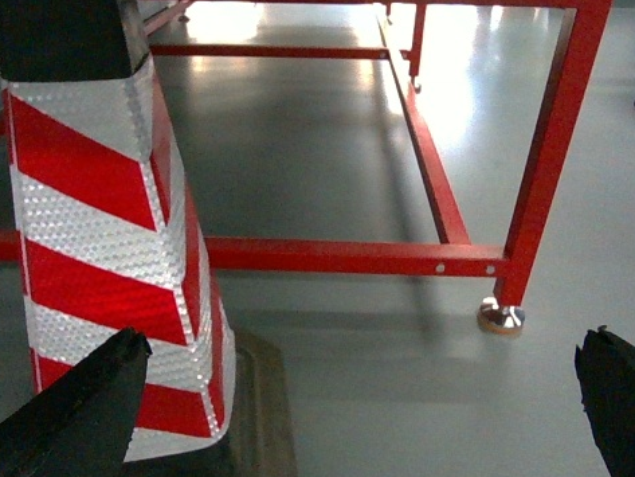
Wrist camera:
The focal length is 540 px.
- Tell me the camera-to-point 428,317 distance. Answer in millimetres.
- 953 mm
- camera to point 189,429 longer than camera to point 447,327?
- No
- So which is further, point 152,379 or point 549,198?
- Point 549,198
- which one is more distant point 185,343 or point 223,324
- Point 223,324
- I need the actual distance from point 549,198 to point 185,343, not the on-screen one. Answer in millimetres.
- 554 mm
